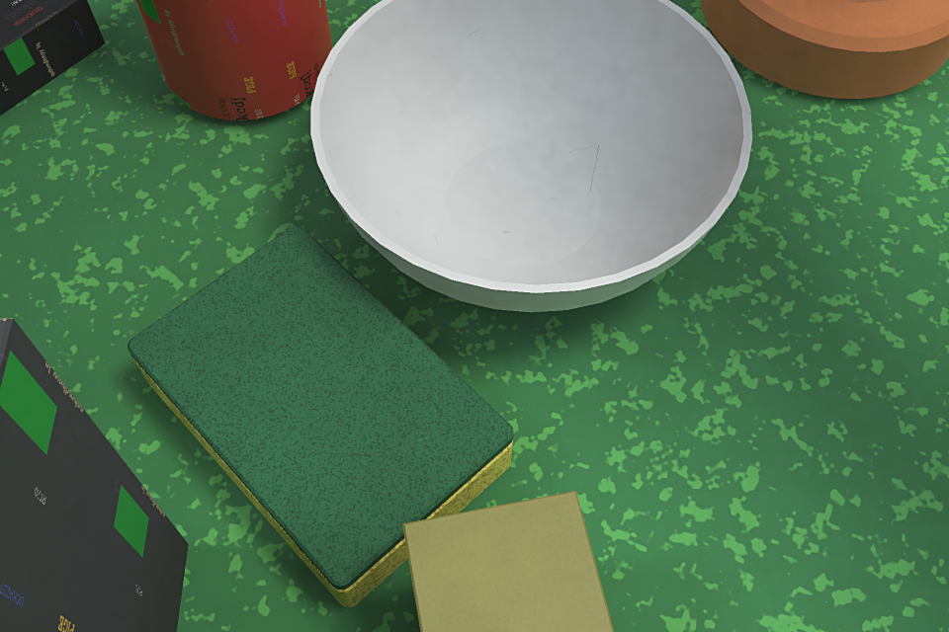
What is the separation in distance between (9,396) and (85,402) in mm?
161

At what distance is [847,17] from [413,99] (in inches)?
7.13

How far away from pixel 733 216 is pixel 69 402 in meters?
0.265

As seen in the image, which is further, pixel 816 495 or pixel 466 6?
pixel 466 6

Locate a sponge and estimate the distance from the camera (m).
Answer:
(323, 409), 0.319 m

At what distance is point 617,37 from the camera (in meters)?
0.393

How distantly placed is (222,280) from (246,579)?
4.01 inches

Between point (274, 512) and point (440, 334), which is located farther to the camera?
point (440, 334)

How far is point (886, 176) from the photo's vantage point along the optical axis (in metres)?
0.406

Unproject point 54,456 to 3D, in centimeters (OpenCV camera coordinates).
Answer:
(-9.3, 3.1, 21.8)

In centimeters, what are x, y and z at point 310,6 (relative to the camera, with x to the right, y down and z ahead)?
(-6.5, -12.2, 38.8)

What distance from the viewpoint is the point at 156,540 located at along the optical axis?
0.951ft

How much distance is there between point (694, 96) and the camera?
37.5 cm

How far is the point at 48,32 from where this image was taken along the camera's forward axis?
0.414 metres

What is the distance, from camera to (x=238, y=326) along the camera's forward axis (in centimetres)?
33.5

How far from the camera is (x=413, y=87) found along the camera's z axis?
396 mm

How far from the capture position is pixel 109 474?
0.252 metres

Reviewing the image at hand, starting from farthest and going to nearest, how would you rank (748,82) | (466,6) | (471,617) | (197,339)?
(748,82)
(466,6)
(197,339)
(471,617)
